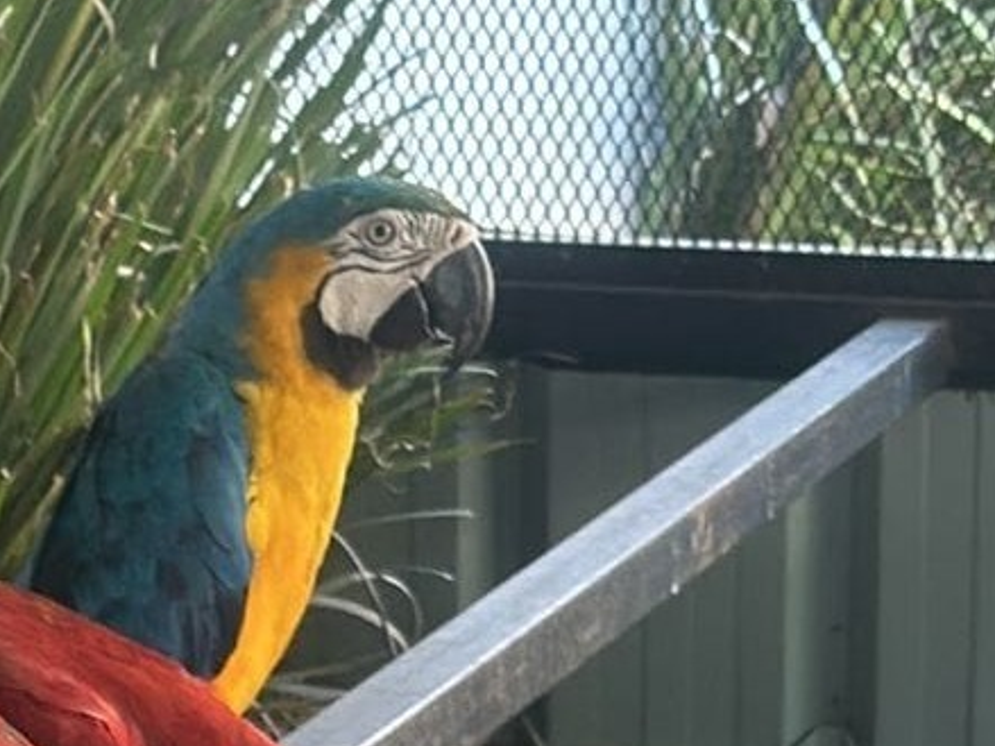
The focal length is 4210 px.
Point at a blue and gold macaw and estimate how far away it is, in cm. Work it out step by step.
Position in the image: (257, 425)
Edge pixels: (121, 629), (411, 184)
Size in pixels = √((411 − 121)² + (629 − 184)²) = 531 px
True size ≈ 30.5 cm
Depth = focal length × true size / size in pixels = 4210 × 30.5 / 531 = 241.8 cm
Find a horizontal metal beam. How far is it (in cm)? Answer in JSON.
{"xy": [613, 572], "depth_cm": 241.9}
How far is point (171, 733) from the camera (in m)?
1.995
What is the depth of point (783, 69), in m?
3.127
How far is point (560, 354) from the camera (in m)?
3.134
